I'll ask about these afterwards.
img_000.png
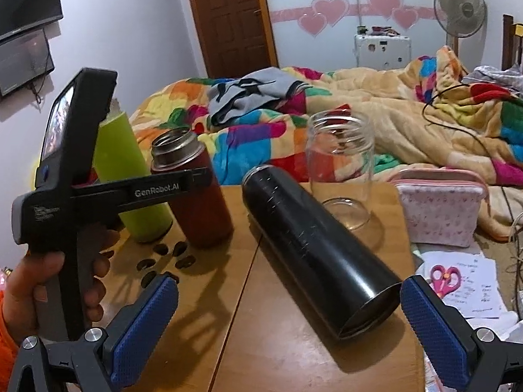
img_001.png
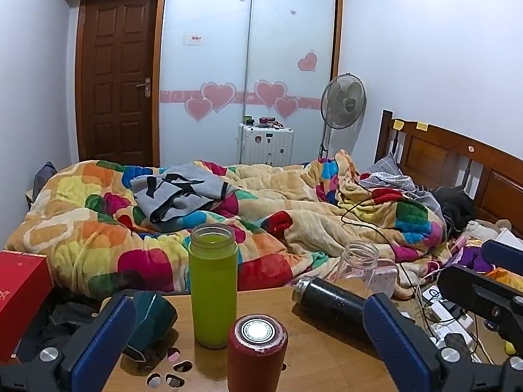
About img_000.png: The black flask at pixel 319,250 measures 5.9 centimetres across.
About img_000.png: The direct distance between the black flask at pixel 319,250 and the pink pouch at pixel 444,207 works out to 33.6 centimetres.
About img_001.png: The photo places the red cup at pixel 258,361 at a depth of 24.3 centimetres.
